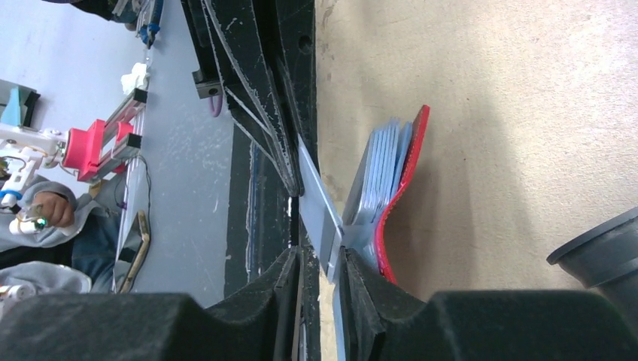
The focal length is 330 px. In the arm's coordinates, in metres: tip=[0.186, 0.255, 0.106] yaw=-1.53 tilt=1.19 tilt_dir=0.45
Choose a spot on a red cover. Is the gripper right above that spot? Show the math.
Red cover: pixel (402, 188)
Spot straight below the gripper: (426, 268)
Error right in the picture ≈ 0.027 m (as if seen from straight overhead; perspective puts the point's pixel left of the landing spot)
Error up in the picture ≈ 0.036 m
Picture right, in the arm's axes = (cos(yaw), sin(yaw)) = (cos(-1.53), sin(-1.53)) = (0.041, -0.999)
Picture up, in the arm's axes = (-sin(yaw), cos(yaw)) = (0.999, 0.041)
Move = error right * picture right + error up * picture up = 0.027 * (0.041, -0.999) + 0.036 * (0.999, 0.041) = (0.037, -0.025) m
Goal = tip + move = (0.186, 0.255) + (0.037, -0.025) = (0.223, 0.230) m
Distance to move = sqrt(0.037^2 + (-0.025)^2) = 0.045 m
Lined up (within 0.02 m)? 0.045 >= 0.02, so no
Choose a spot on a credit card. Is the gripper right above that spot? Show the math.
Credit card: pixel (317, 195)
Spot straight below the gripper: (426, 268)
Error right in the picture ≈ -0.018 m
Error up in the picture ≈ 0.039 m
Picture right, in the arm's axes = (cos(yaw), sin(yaw)) = (cos(-1.53), sin(-1.53)) = (0.041, -0.999)
Picture up, in the arm's axes = (-sin(yaw), cos(yaw)) = (0.999, 0.041)
Move = error right * picture right + error up * picture up = -0.018 * (0.041, -0.999) + 0.039 * (0.999, 0.041) = (0.038, 0.020) m
Goal = tip + move = (0.186, 0.255) + (0.038, 0.020) = (0.224, 0.275) m
Distance to move = sqrt(0.038^2 + 0.020^2) = 0.043 m
Lined up (within 0.02 m)? 0.043 >= 0.02, so no
